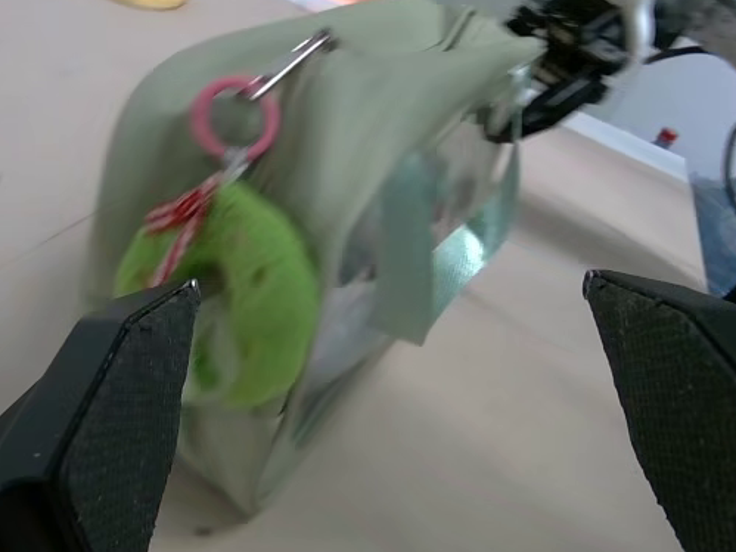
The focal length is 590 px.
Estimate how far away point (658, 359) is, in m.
0.081
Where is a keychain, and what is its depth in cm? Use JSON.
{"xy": [239, 300], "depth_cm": 13.5}
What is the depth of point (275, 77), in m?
0.156
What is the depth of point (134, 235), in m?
0.168
